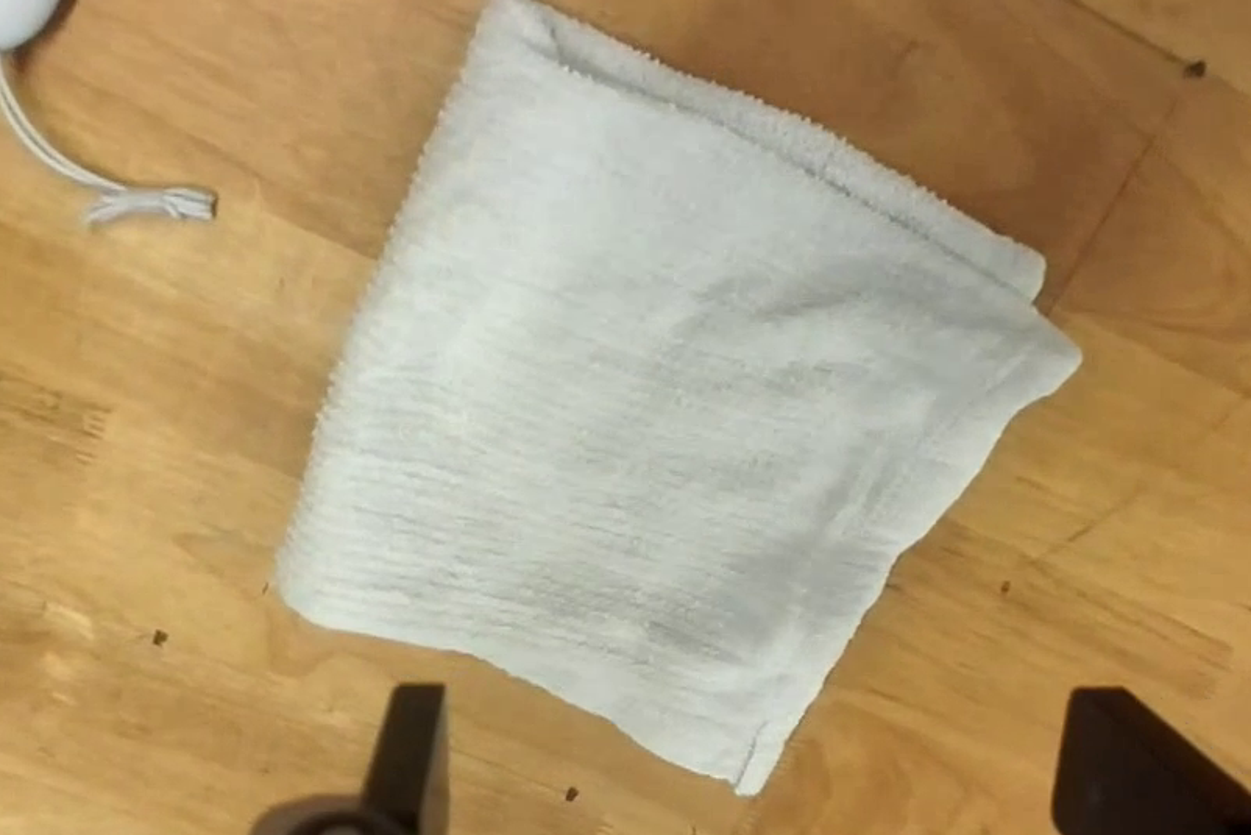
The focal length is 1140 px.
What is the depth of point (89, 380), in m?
0.370
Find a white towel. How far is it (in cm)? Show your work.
Position in the image: (662, 392)
Edge pixels: (562, 697), (809, 122)
Apparent size = √((809 − 562)² + (697 − 122)²) = 626 px
True size ≈ 20.3 cm
Distance = focal length × true size / apparent size = 1140 × 20.3 / 626 = 37.0 cm
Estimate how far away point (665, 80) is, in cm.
33.3
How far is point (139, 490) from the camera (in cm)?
38.6
